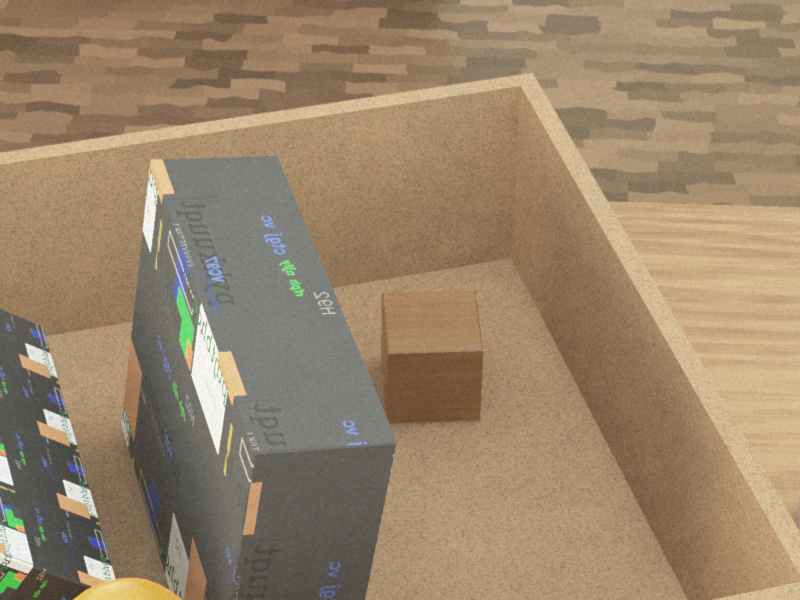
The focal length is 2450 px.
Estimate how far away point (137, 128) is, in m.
2.906
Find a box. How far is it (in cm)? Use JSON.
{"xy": [249, 394], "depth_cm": 102.8}
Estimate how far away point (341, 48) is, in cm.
304.6
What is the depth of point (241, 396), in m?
1.026
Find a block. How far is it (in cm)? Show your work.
Position in the image: (431, 356)
Edge pixels: (430, 292), (433, 421)
Apparent size = sqrt((433 - 430)**2 + (421 - 292)**2) = 129 px
Actual size ~ 6.7 cm
Distance = focal length * actual size / apparent size = 2450 * 6.7 / 129 = 127.2 cm
